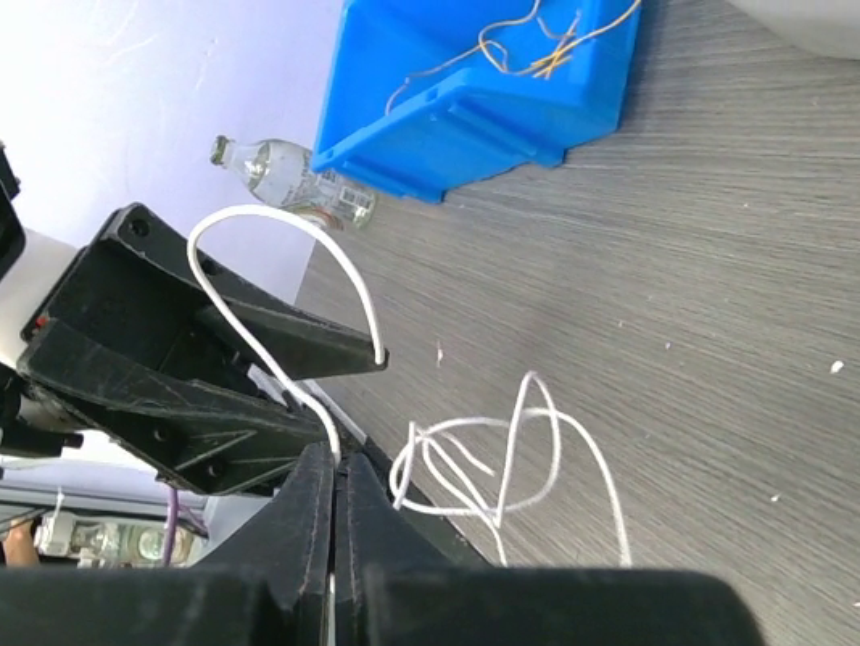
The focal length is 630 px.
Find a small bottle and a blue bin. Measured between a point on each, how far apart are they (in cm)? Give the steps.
Small bottle: pixel (274, 169), depth ≈ 59.6 cm
Blue bin: pixel (467, 121), depth ≈ 39.0 cm
Difference across the image ≈ 14.9 cm
Depth difference = 59.6 - 39.0 = 20.6 cm
Total distance = √(difference across the image² + depth difference²) = √(14.9² + 20.6²) = 25.4 cm
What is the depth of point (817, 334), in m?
0.27
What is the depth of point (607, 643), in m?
0.03
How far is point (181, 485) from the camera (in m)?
0.28
